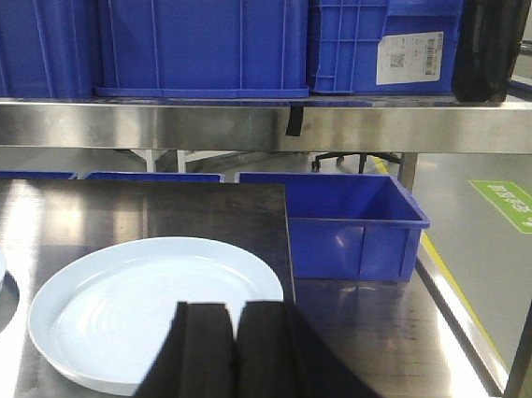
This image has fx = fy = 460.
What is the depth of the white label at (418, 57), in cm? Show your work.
Real size ~ 9.8 cm
Edges: (378, 60), (441, 56)
Size in the image = sqrt((441 - 378)**2 + (60 - 56)**2) = 63 px
Depth = focal length * real size / size in the image = 460 * 9.8 / 63 = 71.6 cm
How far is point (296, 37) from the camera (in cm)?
72.7
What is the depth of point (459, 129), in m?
0.567
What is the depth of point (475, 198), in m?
2.336
